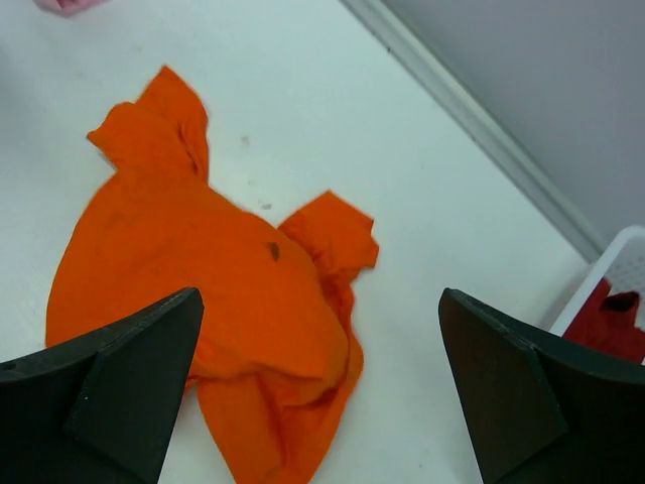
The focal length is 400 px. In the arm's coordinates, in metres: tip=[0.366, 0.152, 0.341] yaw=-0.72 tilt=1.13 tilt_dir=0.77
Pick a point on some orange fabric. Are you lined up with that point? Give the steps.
Orange fabric: at (276, 367)
Going straight down, the gripper lands at: (279, 327)
Offset right in the image ≈ -0.002 m
Offset up in the image ≈ -0.037 m
Image right, in the arm's axes = (cos(yaw), sin(yaw)) = (cos(-0.72), sin(-0.72)) = (0.752, -0.659)
Image up, in the arm's axes = (-sin(yaw), cos(yaw)) = (0.659, 0.752)
Move = offset right × image right + offset up × image up = -0.002 × (0.752, -0.659) + (-0.037) × (0.659, 0.752) = (-0.026, -0.027) m
New position = tip + move = (0.366, 0.152) + (-0.026, -0.027) = (0.340, 0.125) m
Distance to move = √((-0.026)² + (-0.027)²) = 0.037 m
Lined up (within 0.02 m)? 0.037 ≥ 0.02, so no
